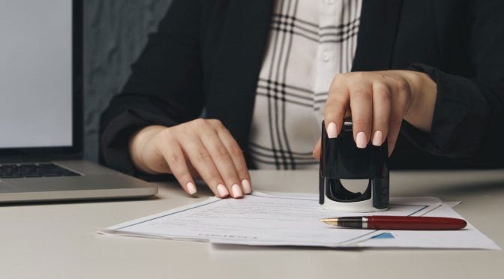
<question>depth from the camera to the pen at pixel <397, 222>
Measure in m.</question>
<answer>around 0.89 metres</answer>
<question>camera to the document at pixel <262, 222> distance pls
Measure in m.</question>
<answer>around 0.92 metres</answer>
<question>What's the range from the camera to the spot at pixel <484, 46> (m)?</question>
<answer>around 1.36 metres</answer>
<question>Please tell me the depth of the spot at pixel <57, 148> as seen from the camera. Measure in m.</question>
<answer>around 1.33 metres</answer>
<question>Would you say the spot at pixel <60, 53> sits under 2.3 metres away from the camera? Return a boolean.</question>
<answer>true</answer>
